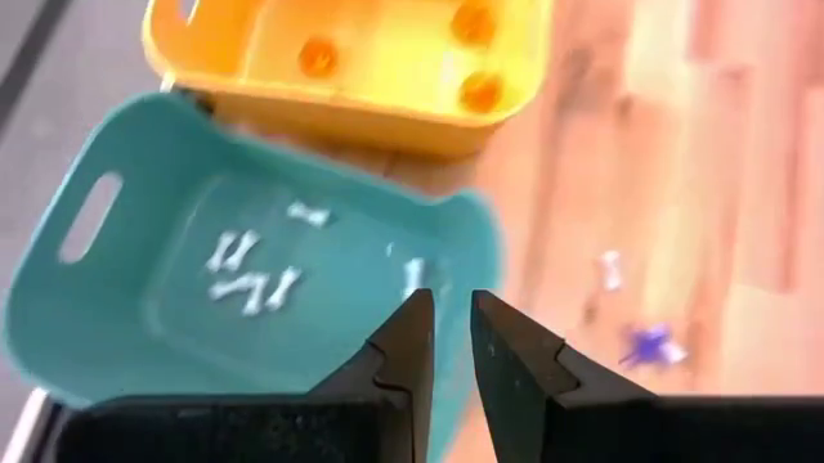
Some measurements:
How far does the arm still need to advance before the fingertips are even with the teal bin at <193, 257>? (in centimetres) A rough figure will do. 14 centimetres.
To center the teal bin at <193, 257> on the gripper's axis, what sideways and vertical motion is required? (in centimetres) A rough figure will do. Left by 15 centimetres / down by 5 centimetres.
